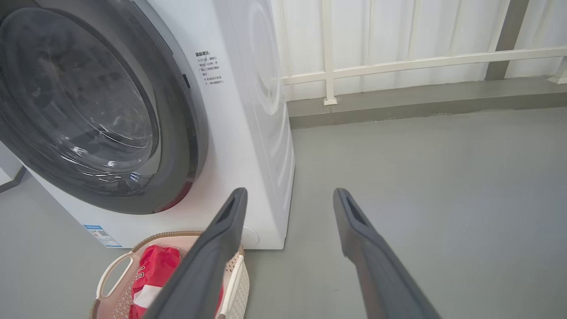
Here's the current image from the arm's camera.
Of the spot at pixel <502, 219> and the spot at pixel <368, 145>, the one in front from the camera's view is the spot at pixel <502, 219>.
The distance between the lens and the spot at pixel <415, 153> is 31.4 inches.
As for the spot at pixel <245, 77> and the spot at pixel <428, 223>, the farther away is the spot at pixel <428, 223>.
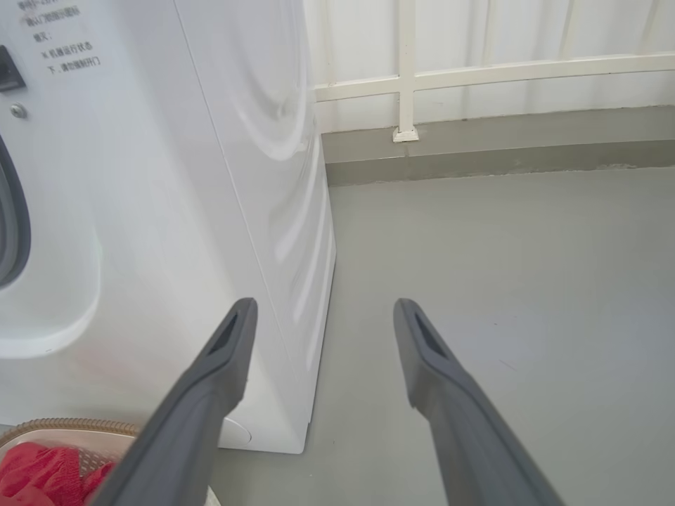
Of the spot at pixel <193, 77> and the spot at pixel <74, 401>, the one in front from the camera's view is the spot at pixel <193, 77>.
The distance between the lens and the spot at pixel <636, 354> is 18.7 inches.
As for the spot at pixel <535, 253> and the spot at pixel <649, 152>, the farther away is the spot at pixel <649, 152>.
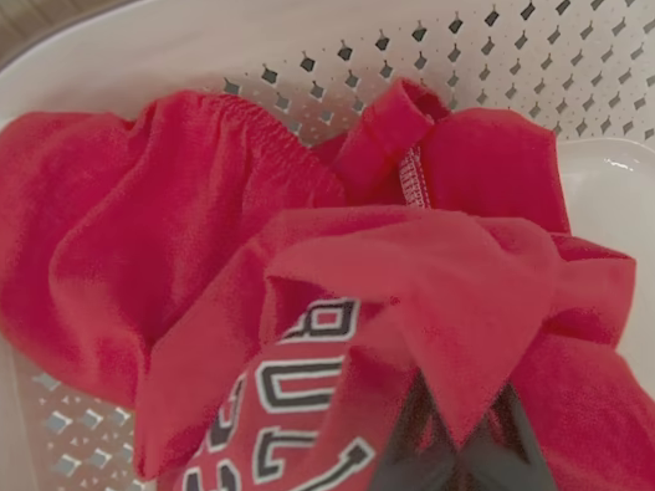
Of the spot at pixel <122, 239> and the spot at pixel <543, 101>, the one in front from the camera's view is the spot at pixel <122, 239>.
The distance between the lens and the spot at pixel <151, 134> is 7.0 inches.
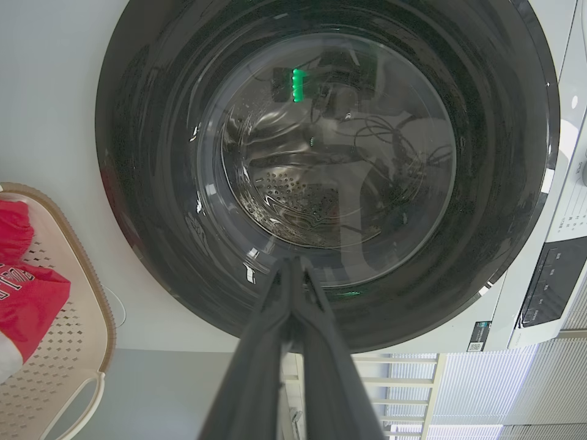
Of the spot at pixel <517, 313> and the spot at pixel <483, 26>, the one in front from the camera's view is the spot at pixel <483, 26>.
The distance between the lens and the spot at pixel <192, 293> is 14.7 inches.
